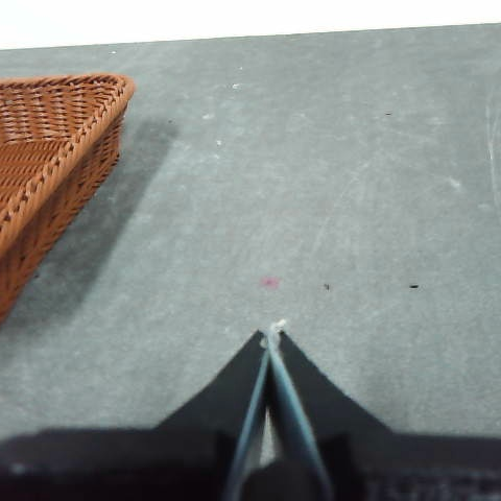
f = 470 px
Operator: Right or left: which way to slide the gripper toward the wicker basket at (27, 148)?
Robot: left
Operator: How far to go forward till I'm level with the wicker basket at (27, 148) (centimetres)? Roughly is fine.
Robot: 34
